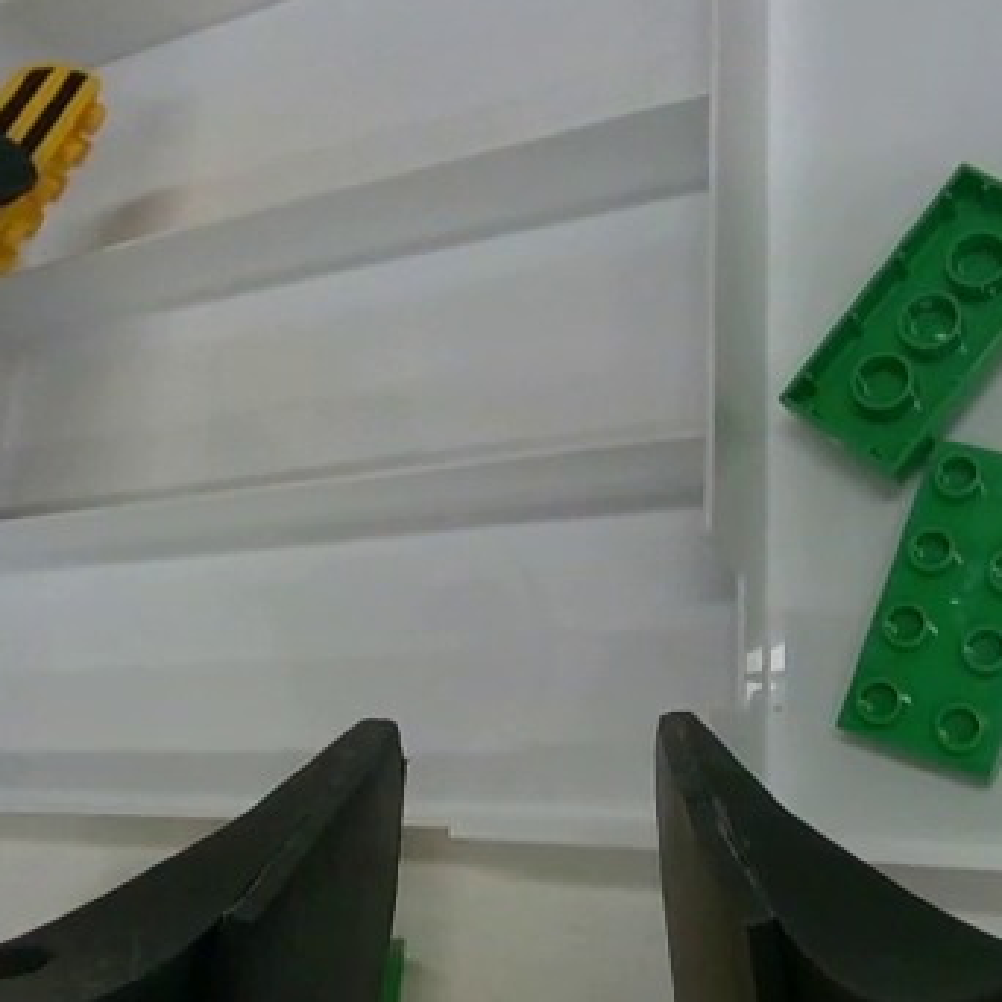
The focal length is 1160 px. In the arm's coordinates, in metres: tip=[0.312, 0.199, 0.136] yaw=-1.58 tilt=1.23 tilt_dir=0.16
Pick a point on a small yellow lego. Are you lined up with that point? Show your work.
Small yellow lego: at (51, 112)
Going straight down, the gripper lands at: (776, 826)
Error right in the picture ≈ -0.168 m
Error up in the picture ≈ 0.193 m
Picture right, in the arm's axes = (cos(yaw), sin(yaw)) = (cos(-1.58), sin(-1.58)) = (-0.009, -1.000)
Picture up, in the arm's axes = (-sin(yaw), cos(yaw)) = (1.000, -0.009)
Move = error right * picture right + error up * picture up = -0.168 * (-0.009, -1.000) + 0.193 * (1.000, -0.009) = (0.195, 0.166) m
New position = tip + move = (0.312, 0.199) + (0.195, 0.166) = (0.507, 0.365) m
Length of the move = sqrt(0.195^2 + 0.166^2) = 0.256 m
Lined up (within 0.02 m)? 0.256 >= 0.02, so no
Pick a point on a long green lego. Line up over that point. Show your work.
Long green lego: at (988, 253)
Going straight down, the gripper lands at: (776, 826)
Error right in the picture ≈ 0.059 m
Error up in the picture ≈ 0.115 m
Picture right, in the arm's axes = (cos(yaw), sin(yaw)) = (cos(-1.58), sin(-1.58)) = (-0.009, -1.000)
Picture up, in the arm's axes = (-sin(yaw), cos(yaw)) = (1.000, -0.009)
Move = error right * picture right + error up * picture up = 0.059 * (-0.009, -1.000) + 0.115 * (1.000, -0.009) = (0.114, -0.060) m
New position = tip + move = (0.312, 0.199) + (0.114, -0.060) = (0.426, 0.139) m
Length of the move = sqrt(0.114^2 + (-0.060)^2) = 0.129 m
Lined up before the move (within 0.02 m)? 0.129 >= 0.02, so no
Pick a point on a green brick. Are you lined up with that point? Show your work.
Green brick: at (977, 575)
Going straight down, the gripper lands at: (776, 826)
Error right in the picture ≈ 0.048 m
Error up in the picture ≈ 0.044 m
Picture right, in the arm's axes = (cos(yaw), sin(yaw)) = (cos(-1.58), sin(-1.58)) = (-0.009, -1.000)
Picture up, in the arm's axes = (-sin(yaw), cos(yaw)) = (1.000, -0.009)
Move = error right * picture right + error up * picture up = 0.048 * (-0.009, -1.000) + 0.044 * (1.000, -0.009) = (0.044, -0.048) m
New position = tip + move = (0.312, 0.199) + (0.044, -0.048) = (0.356, 0.151) m
Length of the move = sqrt(0.044^2 + (-0.048)^2) = 0.065 m
Lined up (within 0.02 m)? 0.065 >= 0.02, so no
